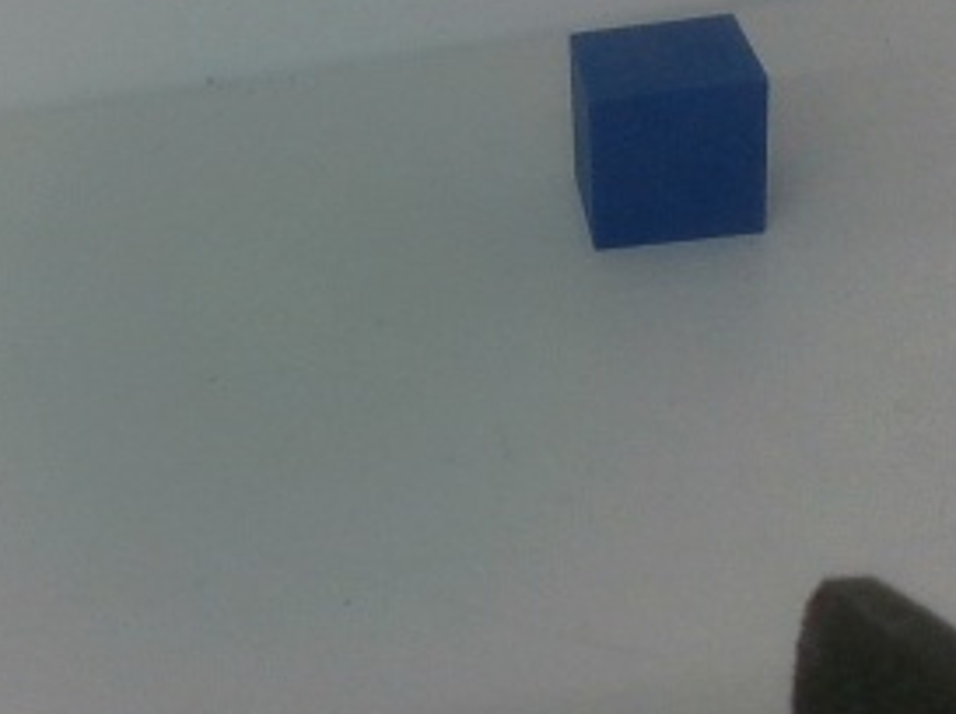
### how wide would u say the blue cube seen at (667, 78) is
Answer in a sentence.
The real width of the blue cube seen at (667, 78) is roughly 5.1 cm.

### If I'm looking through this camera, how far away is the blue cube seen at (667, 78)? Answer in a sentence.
From where the picture was taken, the blue cube seen at (667, 78) is about 44.5 cm away.

